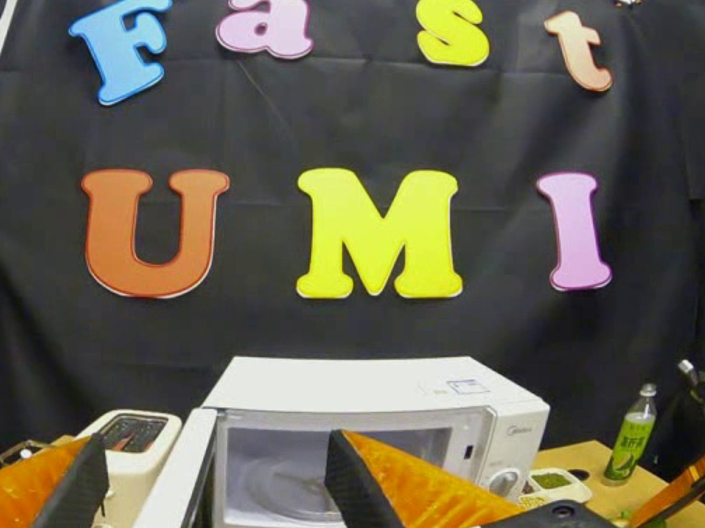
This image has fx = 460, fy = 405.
[request] Give me the range from the camera to the point at 297,378.
1) 31.1 cm
2) 54.0 cm
3) 17.9 cm
4) 93.8 cm
[reply] 2
[request] Please tell me the depth of the point at 536,178 as seen from the camera.
1) 133.4 cm
2) 91.5 cm
[reply] 2
[request] Depth ordering question: the point at 515,220 in front of the point at 216,392 relative to the camera?
1) No
2) Yes
[reply] 1
[request] Depth to the point at 544,58, please.
1) 94.1 cm
2) 48.3 cm
[reply] 1
[request] camera to the point at 480,34 distance pls
1) 94.2 cm
2) 190.4 cm
3) 133.9 cm
[reply] 1
[request] For this image, determine the depth of the point at 181,69.
1) 82.9 cm
2) 38.0 cm
3) 17.4 cm
4) 8.0 cm
[reply] 1
